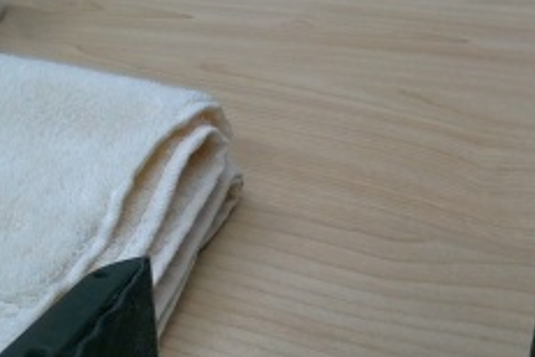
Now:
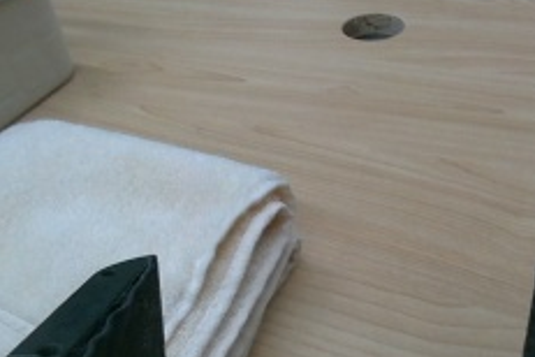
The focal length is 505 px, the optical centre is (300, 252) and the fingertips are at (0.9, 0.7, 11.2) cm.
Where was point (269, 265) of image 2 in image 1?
[200, 198]
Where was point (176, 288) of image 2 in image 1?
[89, 222]
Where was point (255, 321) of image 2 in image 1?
[186, 260]
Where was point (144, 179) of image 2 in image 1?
[58, 106]
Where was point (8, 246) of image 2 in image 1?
out of view
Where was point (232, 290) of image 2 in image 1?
[155, 224]
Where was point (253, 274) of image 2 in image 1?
[181, 207]
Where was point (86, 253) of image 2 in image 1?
out of view
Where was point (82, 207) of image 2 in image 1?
out of view
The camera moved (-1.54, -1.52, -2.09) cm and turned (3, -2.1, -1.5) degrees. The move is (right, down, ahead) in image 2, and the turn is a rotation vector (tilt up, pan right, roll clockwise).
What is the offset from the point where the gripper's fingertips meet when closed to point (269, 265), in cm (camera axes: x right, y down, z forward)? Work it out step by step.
Match in image 1: (200, 198)
Lens distortion: small
Corrected for the turn = (200, 198) rotated by (-3, 2.1, 1.5) degrees = (221, 223)
Shift in x = 221 - 269 = -48 px
Pixels from centre = 221 - 300 = -79 px
Depth = (focal length × move right - pixels from centre × move ahead) / shift = (505 × (-1.54) - (-79) × (-2.09)) / (-48) = (-777.7 - 165.11) / (-48) = -942.81 / (-48) = 19.6 cm
Right of the camera = (x - centre x) × depth / focal length = (269 - 300) × 19.6 / 505 = -1.2 cm
Down from the camera = (y - centre y) × depth / focal length = (265 - 252) × 19.6 / 505 = 0.5 cm
Offset = (right, down, depth) - fingertips = (-1.2, 0.5, 19.6) - (0.9, 0.7, 11.2) = (-2.1, -0.2, 8.4) cm
Between the fingers? no
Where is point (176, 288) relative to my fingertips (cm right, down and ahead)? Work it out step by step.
Match in image 1: (89, 222)
Lens distortion: small
Corrected for the turn = (89, 222) rotated by (-3, 2.1, 1.5) degrees = (111, 244)
Shift in x = 111 - 176 = -65 px
Pixels from centre = 111 - 300 = -189 px
Depth = (focal length × move right - pixels from centre × move ahead) / shift = (505 × (-1.54) - (-189) × (-2.09)) / (-65) = (-777.7 - 395.01) / (-65) = -1172.71 / (-65) = 18.0 cm
Right of the camera = (x - centre x) × depth / focal length = (176 - 300) × 18.0 / 505 = -4.4 cm
Down from the camera = (y - centre y) × depth / focal length = (288 - 252) × 18.0 / 505 = 1.3 cm
Offset = (right, down, depth) - fingertips = (-4.4, 1.3, 18.0) - (0.9, 0.7, 11.2) = (-5.3, 0.6, 6.8) cm
Between the fingers? no
